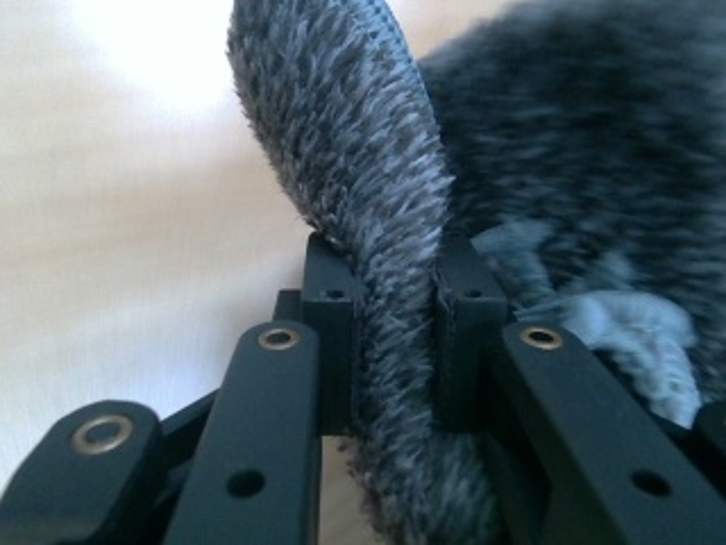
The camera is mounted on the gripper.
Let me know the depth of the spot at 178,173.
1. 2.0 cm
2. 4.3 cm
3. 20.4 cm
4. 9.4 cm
3. 20.4 cm

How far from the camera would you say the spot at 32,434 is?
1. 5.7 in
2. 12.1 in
1. 5.7 in

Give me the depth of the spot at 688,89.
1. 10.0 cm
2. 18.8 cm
1. 10.0 cm

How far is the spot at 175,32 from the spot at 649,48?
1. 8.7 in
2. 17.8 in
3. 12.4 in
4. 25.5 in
1. 8.7 in

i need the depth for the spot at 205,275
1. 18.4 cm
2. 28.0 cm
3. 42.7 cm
1. 18.4 cm

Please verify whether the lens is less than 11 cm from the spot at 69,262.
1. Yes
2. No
2. No

